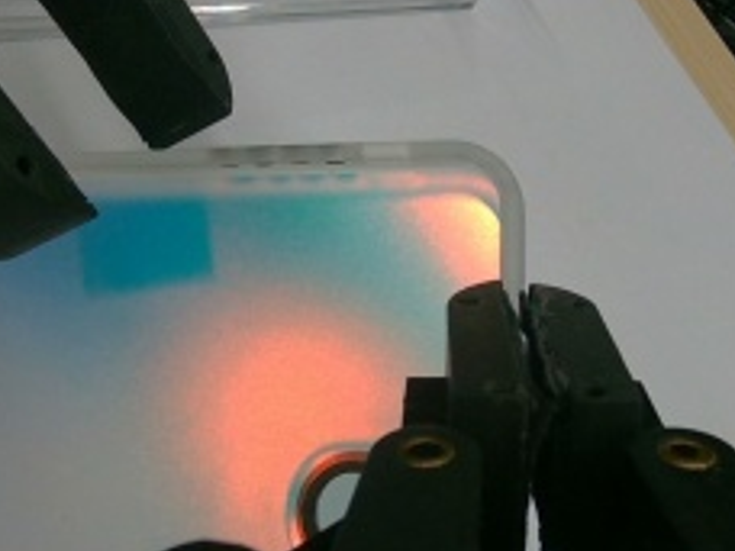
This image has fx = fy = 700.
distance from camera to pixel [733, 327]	0.310 m
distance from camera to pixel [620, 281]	0.299 m
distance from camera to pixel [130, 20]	0.172 m
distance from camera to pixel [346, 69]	0.302 m
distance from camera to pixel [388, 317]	0.100 m
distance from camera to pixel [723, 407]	0.286 m
